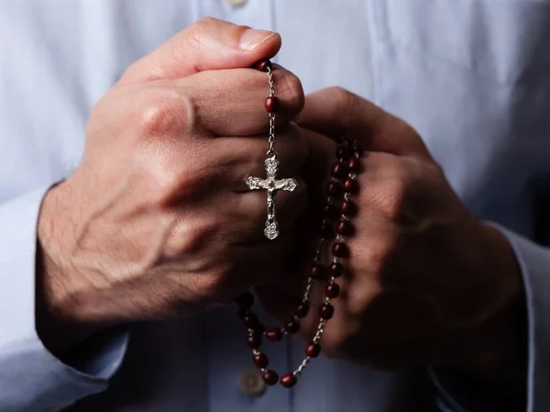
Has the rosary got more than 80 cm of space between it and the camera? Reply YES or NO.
NO
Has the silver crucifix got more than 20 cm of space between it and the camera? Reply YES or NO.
YES
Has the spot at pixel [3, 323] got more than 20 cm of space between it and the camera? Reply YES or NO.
YES
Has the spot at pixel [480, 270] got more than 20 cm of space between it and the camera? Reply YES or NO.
YES
